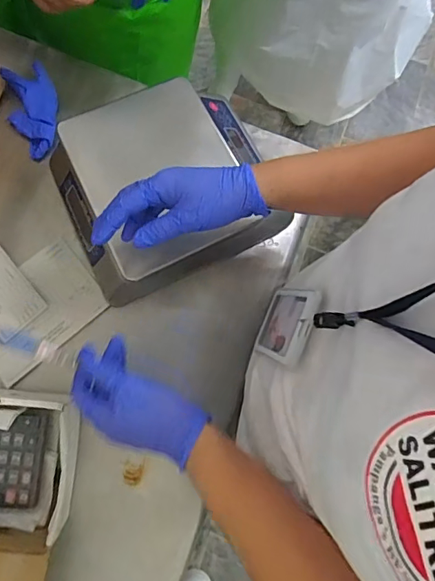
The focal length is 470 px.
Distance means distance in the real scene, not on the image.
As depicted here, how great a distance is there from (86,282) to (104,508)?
0.272m

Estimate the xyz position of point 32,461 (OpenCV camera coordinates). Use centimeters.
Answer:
(-21.0, 18.4, 55.5)

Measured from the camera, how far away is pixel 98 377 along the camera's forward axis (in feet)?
1.471

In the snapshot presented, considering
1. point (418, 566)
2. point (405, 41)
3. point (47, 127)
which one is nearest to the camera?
point (418, 566)

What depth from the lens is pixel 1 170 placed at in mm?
637

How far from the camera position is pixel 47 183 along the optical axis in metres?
0.631

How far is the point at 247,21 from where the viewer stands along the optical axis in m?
0.956

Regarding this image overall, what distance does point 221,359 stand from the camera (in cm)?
65.6

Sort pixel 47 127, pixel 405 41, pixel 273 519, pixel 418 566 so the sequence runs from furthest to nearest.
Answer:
pixel 405 41
pixel 47 127
pixel 273 519
pixel 418 566

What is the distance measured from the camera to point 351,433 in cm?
29.2

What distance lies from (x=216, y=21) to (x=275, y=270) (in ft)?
2.162

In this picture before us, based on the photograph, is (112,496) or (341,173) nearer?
(341,173)

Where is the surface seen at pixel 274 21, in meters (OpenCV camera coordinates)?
(0.129, -0.592, 0.953)

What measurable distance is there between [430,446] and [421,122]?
5.272ft

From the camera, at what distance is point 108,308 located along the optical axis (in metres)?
0.613

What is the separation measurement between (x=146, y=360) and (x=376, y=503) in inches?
15.65

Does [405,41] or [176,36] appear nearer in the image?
[176,36]

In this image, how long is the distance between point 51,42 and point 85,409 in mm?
775

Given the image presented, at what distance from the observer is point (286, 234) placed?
0.678 meters

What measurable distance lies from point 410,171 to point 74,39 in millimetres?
712

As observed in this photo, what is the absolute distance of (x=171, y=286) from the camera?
0.644 meters

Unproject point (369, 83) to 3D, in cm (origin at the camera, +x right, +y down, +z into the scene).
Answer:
(39.4, -54.1, 118.0)

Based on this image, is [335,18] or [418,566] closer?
[418,566]
